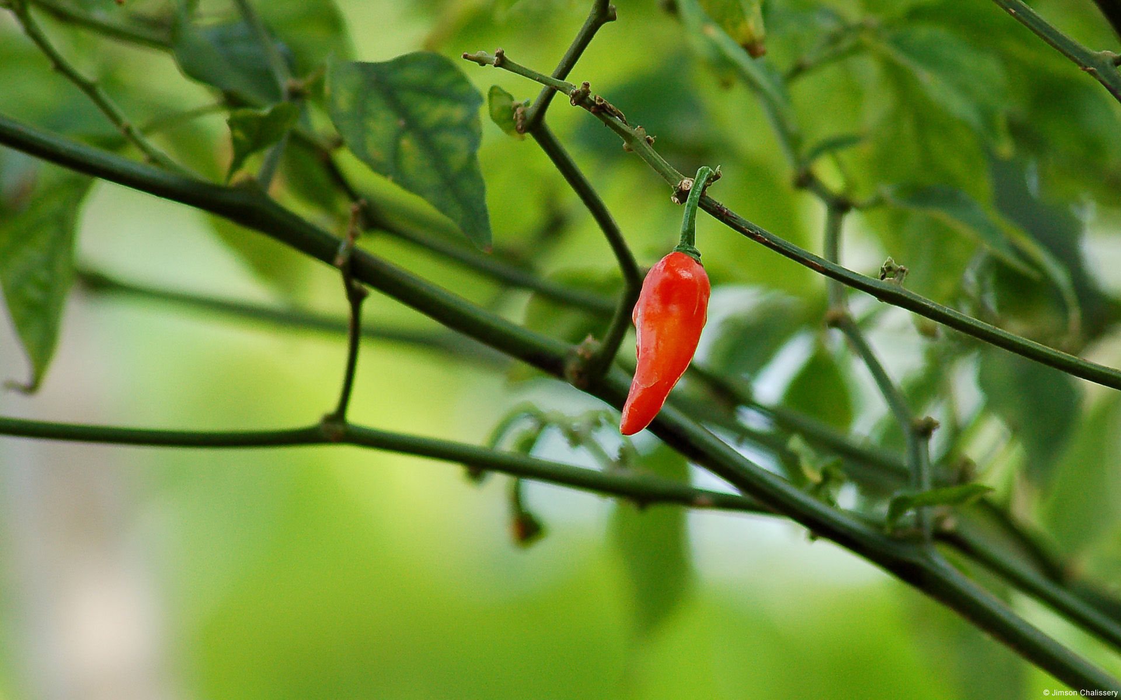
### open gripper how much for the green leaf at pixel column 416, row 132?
Close to 2.1 centimeters.

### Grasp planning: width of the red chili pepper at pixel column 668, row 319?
Somewhere near 1.0 centimeters.

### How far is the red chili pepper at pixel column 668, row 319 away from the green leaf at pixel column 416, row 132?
I'd say 6.2 centimeters.

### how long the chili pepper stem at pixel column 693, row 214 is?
About 1.2 centimeters, I think.

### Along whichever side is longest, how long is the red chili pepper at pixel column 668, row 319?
My estimate is 3.8 centimeters.

